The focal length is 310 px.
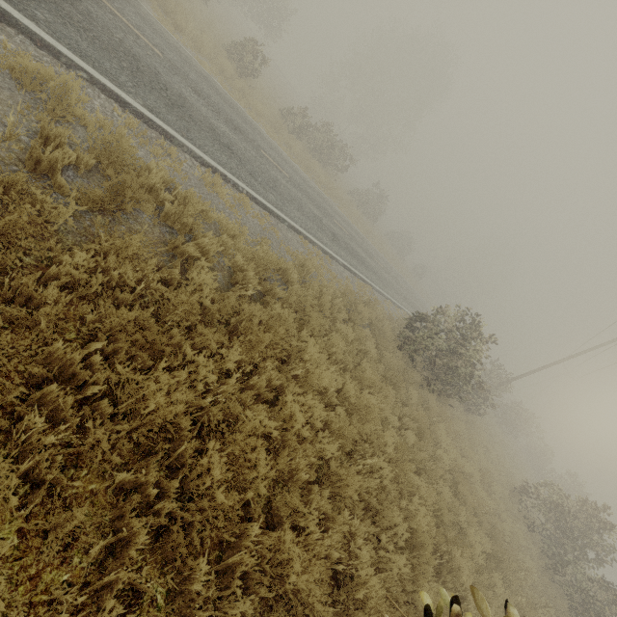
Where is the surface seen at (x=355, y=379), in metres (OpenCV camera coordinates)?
(1.17, 1.78, 7.74)

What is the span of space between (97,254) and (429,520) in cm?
689

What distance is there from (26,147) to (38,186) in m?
0.89

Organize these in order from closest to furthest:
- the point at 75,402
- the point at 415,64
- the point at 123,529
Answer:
the point at 123,529
the point at 75,402
the point at 415,64

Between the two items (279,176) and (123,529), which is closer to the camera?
(123,529)

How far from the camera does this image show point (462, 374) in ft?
42.0

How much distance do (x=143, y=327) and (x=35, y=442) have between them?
175 centimetres

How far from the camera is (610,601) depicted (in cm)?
1129

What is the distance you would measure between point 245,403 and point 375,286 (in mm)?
13329

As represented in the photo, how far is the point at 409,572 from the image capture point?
4.86m

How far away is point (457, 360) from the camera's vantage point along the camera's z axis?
1269cm

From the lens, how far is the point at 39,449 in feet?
8.08

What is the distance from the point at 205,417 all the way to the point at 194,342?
3.73ft

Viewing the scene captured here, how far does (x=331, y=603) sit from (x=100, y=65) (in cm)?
939

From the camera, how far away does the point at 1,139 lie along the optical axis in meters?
3.46

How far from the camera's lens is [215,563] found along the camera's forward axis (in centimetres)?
306

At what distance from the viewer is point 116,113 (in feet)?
18.3

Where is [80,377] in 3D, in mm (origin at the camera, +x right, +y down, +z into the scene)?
(-2041, 617, 2762)

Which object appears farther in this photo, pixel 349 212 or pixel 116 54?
pixel 349 212

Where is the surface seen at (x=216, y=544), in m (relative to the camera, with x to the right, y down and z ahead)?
(-0.95, 2.42, 3.17)

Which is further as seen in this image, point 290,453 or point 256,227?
point 256,227

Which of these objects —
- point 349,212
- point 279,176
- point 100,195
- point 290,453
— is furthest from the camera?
point 349,212

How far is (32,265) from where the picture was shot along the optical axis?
10.4ft
